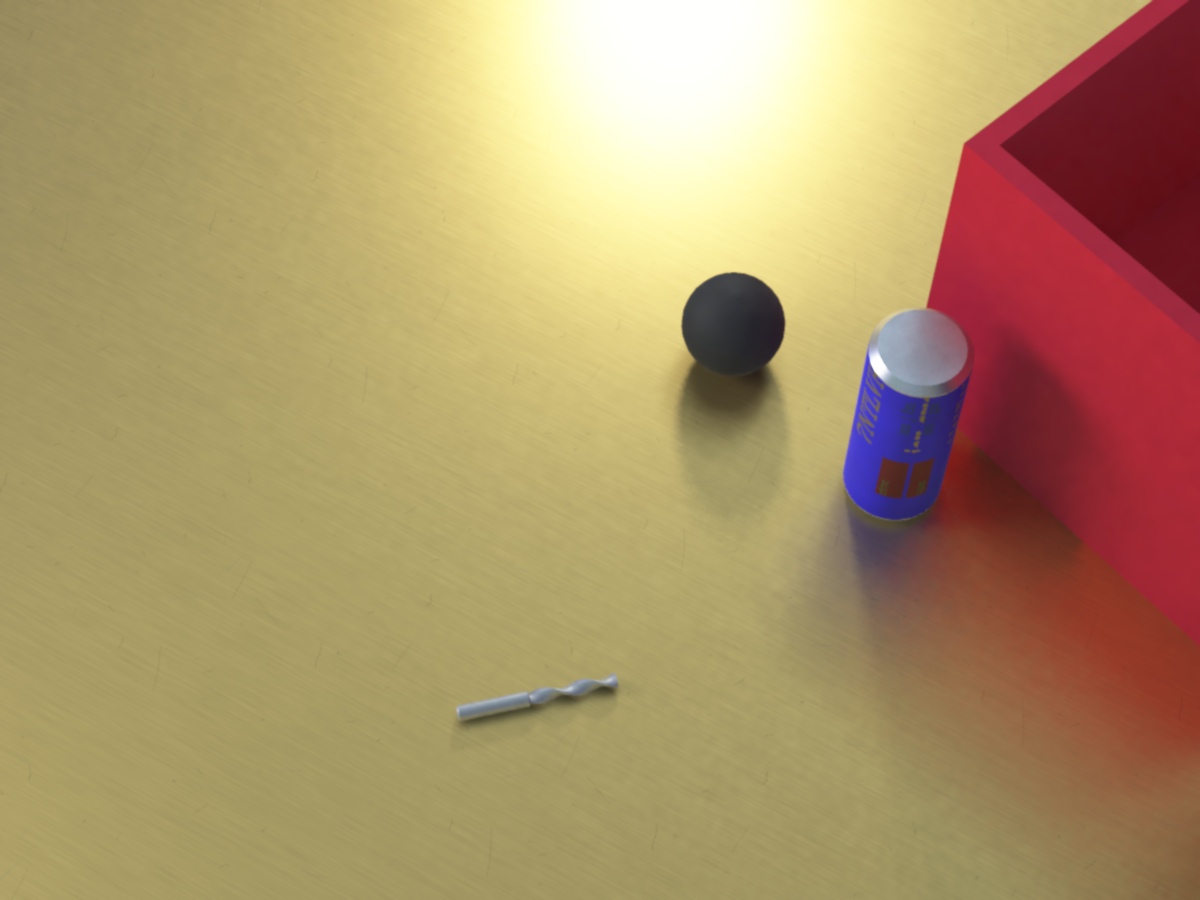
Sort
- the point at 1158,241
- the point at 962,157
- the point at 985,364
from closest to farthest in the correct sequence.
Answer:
the point at 962,157 < the point at 985,364 < the point at 1158,241

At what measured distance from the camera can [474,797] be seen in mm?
1398

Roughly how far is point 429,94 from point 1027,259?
1.388ft

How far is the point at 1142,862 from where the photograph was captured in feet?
4.557

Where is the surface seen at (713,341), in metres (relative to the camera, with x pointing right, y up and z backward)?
(0.061, 0.058, -1.489)

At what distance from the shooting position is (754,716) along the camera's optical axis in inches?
56.08

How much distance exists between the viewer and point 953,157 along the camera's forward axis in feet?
5.278

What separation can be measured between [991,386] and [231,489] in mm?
408

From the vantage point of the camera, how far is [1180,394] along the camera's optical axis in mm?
1323

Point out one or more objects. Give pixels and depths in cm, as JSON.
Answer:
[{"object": "ball", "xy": [733, 324], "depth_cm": 148.4}]

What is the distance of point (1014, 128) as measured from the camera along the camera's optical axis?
134.5 cm

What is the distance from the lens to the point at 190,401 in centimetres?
151.2

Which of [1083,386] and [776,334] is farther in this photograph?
[776,334]

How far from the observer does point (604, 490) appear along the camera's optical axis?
4.888ft

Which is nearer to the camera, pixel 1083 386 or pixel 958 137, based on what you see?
pixel 1083 386

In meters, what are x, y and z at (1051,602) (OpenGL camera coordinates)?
(0.238, -0.080, -1.462)

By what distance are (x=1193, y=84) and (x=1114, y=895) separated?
434 millimetres

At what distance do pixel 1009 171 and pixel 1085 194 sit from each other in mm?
162
